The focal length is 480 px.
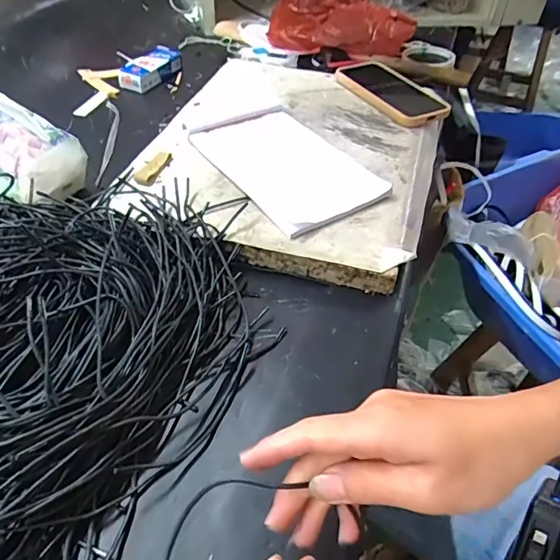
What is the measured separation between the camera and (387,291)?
1.401 feet

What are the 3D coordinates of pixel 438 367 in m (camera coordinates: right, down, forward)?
(0.397, 0.220, 1.192)

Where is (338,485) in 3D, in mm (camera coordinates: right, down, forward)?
(30, 105, 240)

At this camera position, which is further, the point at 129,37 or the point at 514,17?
the point at 514,17

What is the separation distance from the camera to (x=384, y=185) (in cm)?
49.4

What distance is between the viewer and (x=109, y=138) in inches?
24.15

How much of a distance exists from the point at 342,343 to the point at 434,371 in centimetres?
90.0

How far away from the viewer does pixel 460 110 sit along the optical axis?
76.9 centimetres

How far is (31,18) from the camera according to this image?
71.1cm

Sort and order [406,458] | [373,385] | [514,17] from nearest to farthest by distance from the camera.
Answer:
[406,458], [373,385], [514,17]

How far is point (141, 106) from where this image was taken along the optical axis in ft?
2.235

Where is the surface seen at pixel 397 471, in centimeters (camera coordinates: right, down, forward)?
(5.6, 9.1, 22.5)

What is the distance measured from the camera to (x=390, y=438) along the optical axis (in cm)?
22.2

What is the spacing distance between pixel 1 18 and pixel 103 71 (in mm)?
149

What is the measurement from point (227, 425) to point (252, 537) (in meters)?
0.080

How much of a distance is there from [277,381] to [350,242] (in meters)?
0.151

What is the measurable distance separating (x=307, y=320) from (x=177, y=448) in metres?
0.144

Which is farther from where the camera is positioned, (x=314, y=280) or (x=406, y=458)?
(x=314, y=280)

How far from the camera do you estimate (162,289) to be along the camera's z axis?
385mm

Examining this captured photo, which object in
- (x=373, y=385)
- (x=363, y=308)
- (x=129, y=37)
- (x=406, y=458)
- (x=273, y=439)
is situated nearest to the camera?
(x=406, y=458)

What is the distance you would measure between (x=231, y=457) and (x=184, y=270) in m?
0.159

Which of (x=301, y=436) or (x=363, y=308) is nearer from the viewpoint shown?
(x=301, y=436)

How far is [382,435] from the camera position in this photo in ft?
0.731
